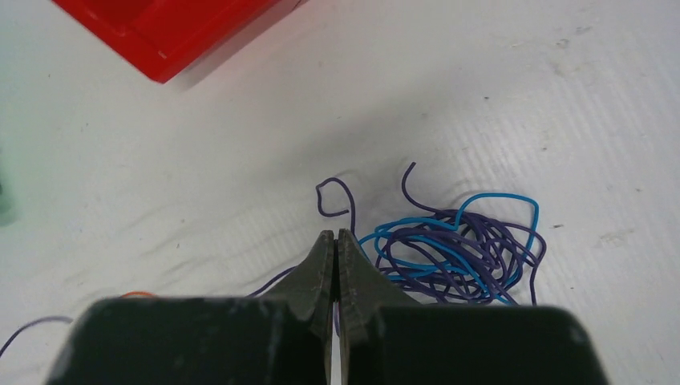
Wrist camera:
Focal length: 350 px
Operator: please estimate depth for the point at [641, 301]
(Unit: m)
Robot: Maybe 0.159 meters.
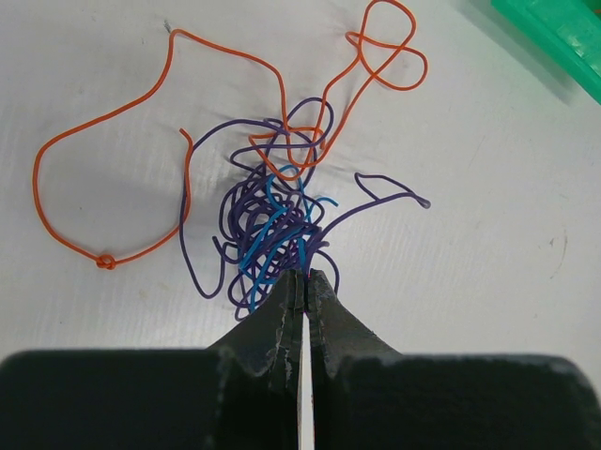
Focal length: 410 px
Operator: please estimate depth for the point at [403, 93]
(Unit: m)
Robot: Maybe 0.245 meters.
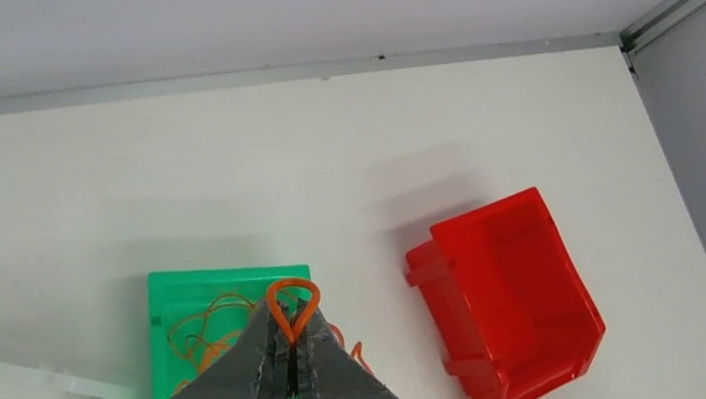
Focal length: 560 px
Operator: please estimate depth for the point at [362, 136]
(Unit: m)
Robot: Maybe 0.569 meters.
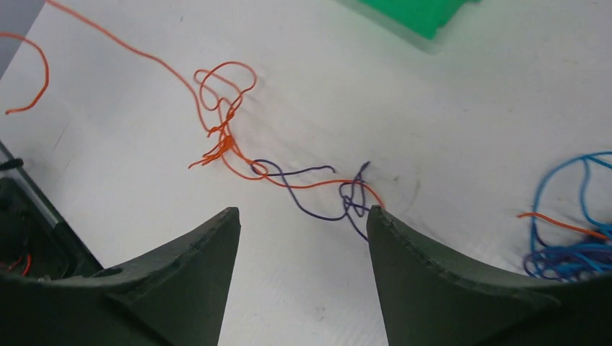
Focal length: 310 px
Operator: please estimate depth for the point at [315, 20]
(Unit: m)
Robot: Maybe 0.288 meters.
